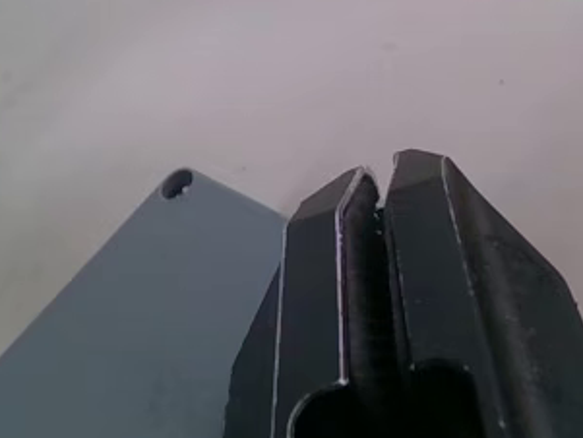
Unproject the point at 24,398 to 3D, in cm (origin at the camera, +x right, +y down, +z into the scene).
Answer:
(-4.3, 2.9, 12.7)

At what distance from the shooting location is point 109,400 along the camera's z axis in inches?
4.65

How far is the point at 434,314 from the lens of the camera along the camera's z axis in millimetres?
66

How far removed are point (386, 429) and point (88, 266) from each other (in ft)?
0.309

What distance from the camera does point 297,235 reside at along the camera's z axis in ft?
0.296

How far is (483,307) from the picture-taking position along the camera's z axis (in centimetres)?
6.5

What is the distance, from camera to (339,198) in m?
0.092

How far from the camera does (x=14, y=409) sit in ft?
0.417

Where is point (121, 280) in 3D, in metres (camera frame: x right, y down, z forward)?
(-0.030, 0.011, 0.138)

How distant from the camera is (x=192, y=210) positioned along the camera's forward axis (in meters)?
0.142

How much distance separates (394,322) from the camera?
7.0 centimetres

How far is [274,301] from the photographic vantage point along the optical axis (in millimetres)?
81

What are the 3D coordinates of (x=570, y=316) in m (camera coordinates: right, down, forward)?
(0.026, 0.009, 0.069)
